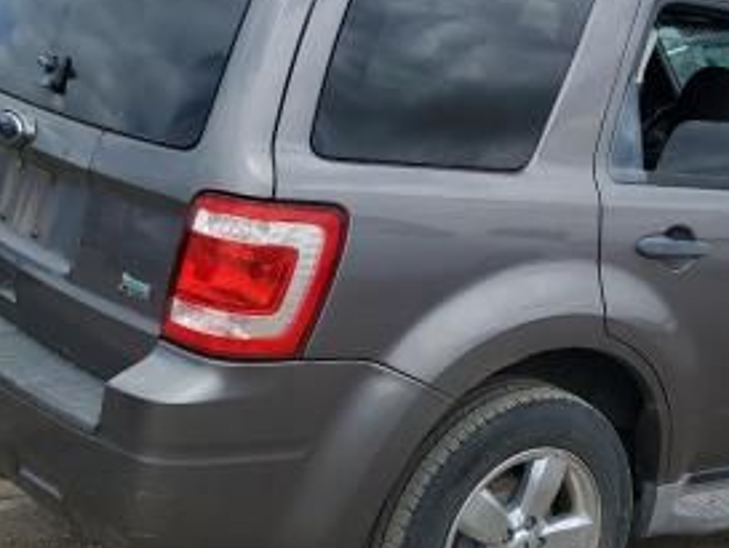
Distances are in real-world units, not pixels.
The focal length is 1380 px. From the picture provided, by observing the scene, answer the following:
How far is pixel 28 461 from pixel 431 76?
1.24m

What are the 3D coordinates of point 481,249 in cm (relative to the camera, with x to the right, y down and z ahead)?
(26, -5, 303)

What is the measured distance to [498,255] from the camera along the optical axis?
306 centimetres

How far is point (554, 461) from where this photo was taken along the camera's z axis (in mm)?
3277

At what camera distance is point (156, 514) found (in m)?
2.86

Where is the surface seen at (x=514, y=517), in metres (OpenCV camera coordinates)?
(0.36, 0.58, 3.26)

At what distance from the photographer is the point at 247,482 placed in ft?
9.44

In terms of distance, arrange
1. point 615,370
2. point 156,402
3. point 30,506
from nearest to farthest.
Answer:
point 156,402, point 615,370, point 30,506

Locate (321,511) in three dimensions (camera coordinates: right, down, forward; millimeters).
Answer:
(-90, 506, 2941)

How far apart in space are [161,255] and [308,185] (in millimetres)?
351

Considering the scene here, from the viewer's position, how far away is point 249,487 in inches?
114

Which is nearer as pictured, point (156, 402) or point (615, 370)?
point (156, 402)

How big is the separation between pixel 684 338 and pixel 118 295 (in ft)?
4.57

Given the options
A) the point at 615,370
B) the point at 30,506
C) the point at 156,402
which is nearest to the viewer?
the point at 156,402

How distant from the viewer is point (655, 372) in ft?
11.2

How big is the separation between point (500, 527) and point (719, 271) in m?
0.87

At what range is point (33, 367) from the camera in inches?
127

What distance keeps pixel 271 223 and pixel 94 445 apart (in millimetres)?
600

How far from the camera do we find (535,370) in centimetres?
332

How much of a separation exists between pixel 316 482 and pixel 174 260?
547 millimetres

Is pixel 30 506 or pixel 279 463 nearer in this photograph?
pixel 279 463

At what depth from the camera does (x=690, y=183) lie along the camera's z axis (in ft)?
11.3
